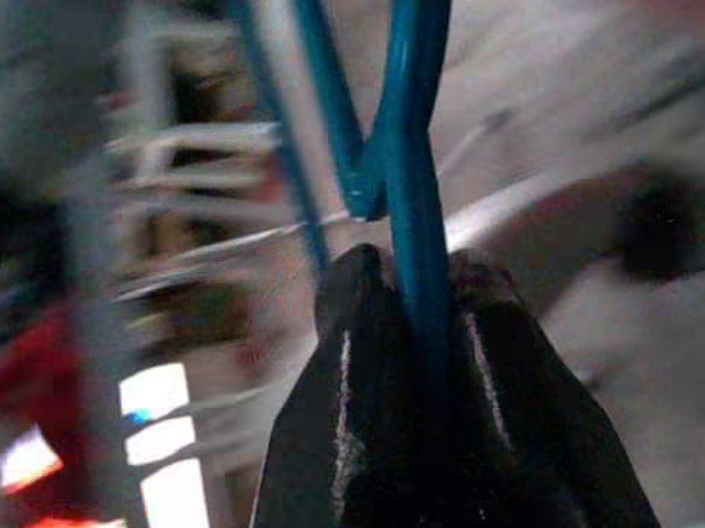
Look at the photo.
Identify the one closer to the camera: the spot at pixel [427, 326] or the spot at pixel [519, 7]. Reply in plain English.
Closer: the spot at pixel [427, 326]
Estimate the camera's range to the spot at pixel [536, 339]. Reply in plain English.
I'd say 7.1 cm.
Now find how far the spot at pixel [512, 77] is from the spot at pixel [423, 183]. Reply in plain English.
I'd say 90.9 cm.
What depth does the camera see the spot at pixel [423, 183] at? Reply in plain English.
Estimated at 7.7 cm.
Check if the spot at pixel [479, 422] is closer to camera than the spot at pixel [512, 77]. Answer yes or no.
yes
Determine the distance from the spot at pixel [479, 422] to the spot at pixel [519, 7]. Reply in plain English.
That's roughly 94.9 cm.
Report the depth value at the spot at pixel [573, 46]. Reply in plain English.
Depth: 81.5 cm.
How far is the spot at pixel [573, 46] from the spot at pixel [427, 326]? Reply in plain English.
Roughly 86.9 cm.
